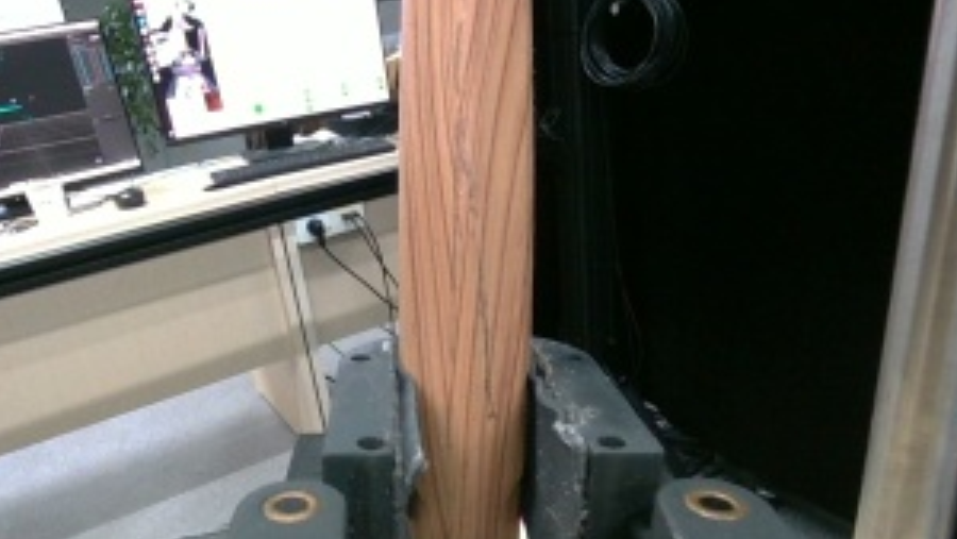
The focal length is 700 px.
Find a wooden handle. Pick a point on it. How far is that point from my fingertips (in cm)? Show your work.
Where the fingertips would meet: at (464, 394), depth ≈ 11.4 cm
Wooden handle: at (467, 1), depth ≈ 8.6 cm
Forward = object depth - fingertip depth = 8.6 - 11.4 = -2.8 cm
Right of the fingertips ≈ -0.2 cm
Down from the fingertips ≈ -5.1 cm
Total distance = √(forward² + right² + down²) = √((-2.8)² + (-0.2)² + (-5.1)²) = 5.8 cm
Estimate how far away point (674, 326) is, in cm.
150.8
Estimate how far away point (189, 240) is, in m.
1.08
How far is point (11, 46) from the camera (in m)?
1.70
